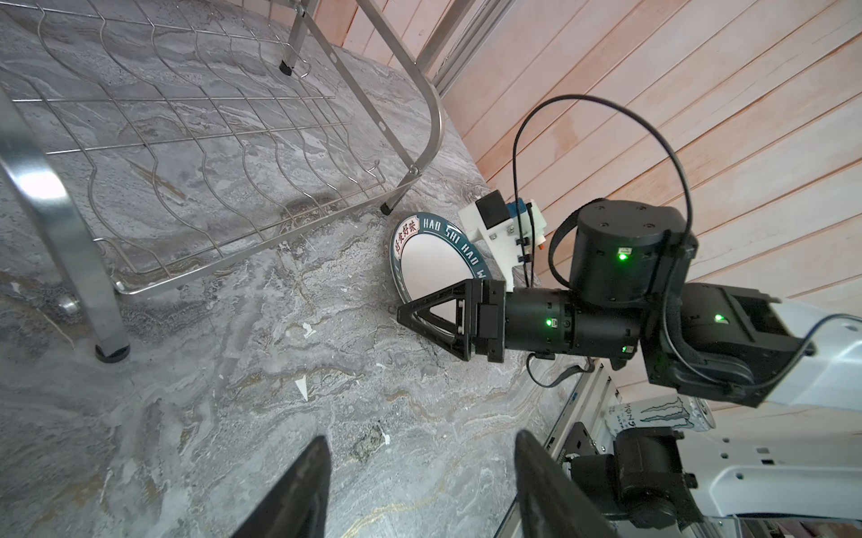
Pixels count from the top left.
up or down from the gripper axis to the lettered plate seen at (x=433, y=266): down
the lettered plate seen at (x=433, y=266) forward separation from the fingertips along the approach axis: 13.6 inches
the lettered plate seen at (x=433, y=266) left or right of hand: right
